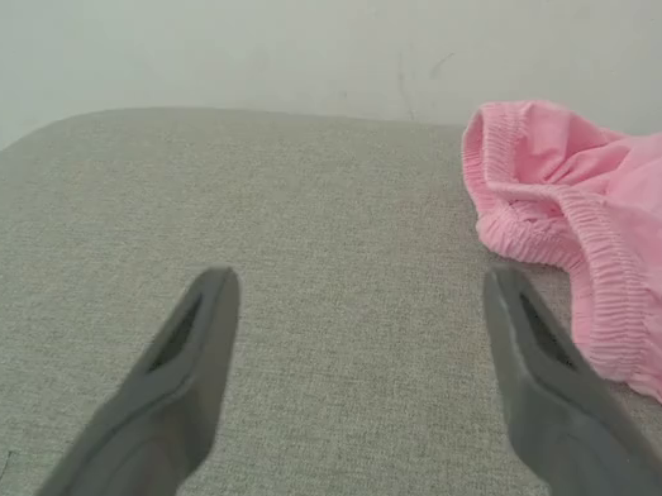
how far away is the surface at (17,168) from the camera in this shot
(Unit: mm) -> About 447mm
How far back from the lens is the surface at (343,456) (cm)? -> About 22.3cm
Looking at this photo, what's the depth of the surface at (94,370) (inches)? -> About 10.5in
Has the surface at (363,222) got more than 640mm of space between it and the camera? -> No
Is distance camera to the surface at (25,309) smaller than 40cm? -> Yes
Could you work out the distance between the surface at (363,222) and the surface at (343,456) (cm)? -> About 14.5cm
